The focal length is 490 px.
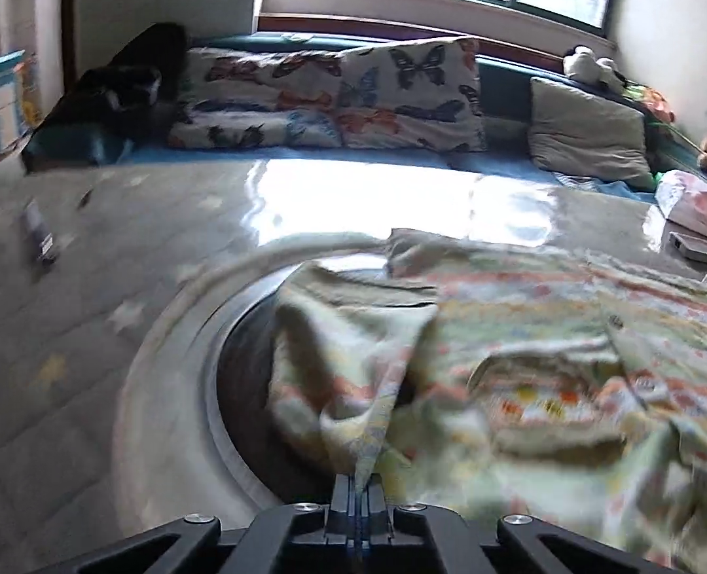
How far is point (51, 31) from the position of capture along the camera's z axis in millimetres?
3069

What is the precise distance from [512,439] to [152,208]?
0.35 m

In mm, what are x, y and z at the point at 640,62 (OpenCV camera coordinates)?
(1619, -1377, 2245)

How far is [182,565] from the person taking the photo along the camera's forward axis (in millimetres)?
72

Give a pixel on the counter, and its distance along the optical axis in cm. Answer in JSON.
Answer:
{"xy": [25, 366], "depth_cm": 23.2}

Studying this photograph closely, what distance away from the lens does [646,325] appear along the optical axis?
322mm

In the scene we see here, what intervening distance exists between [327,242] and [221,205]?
0.364 ft

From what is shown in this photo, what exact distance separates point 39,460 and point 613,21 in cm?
335.9

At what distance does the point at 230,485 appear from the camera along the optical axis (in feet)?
0.62

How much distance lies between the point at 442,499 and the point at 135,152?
5.245ft

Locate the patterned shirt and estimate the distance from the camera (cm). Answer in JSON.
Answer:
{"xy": [582, 379], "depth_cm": 26.1}

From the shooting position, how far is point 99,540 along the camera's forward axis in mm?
155

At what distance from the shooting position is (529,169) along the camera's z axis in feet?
5.82

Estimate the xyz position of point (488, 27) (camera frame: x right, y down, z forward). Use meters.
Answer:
(0.731, -1.482, 2.373)

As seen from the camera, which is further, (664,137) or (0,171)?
(0,171)

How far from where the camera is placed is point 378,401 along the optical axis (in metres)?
0.20

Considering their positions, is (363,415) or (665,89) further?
(665,89)

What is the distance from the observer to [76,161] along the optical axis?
3.712 ft

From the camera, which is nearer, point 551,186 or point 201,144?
point 551,186
